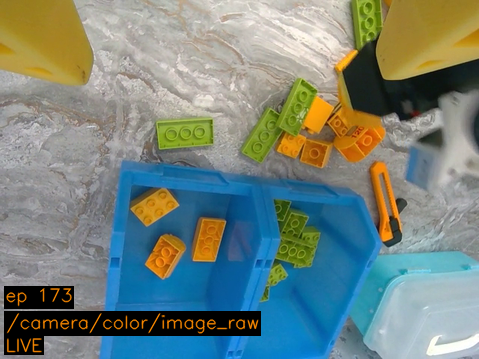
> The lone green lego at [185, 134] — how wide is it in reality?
about 0.033 m
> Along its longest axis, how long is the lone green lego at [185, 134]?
about 0.063 m
